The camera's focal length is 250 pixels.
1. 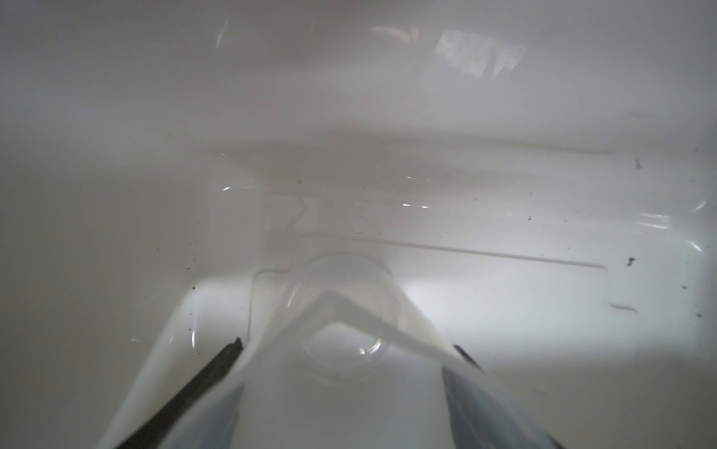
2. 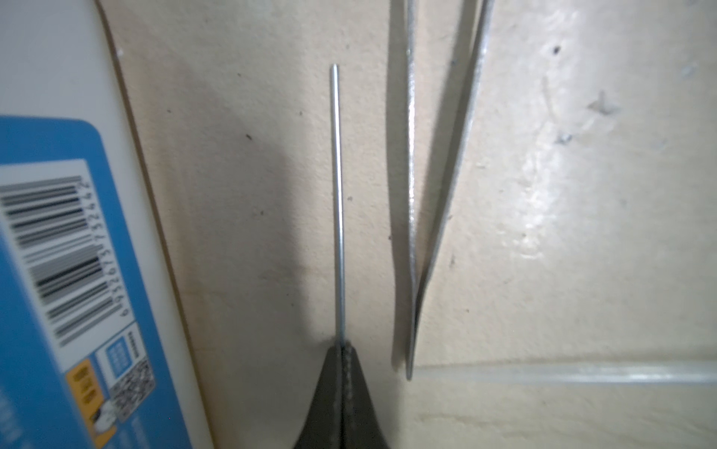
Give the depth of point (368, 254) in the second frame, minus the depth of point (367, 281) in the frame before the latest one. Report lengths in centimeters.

-4.9

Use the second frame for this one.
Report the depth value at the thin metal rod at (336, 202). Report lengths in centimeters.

8.2

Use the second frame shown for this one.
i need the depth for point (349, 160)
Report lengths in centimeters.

7.7

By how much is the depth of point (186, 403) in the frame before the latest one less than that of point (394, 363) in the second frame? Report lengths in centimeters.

3.0

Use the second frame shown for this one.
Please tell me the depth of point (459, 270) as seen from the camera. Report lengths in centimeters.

8.0

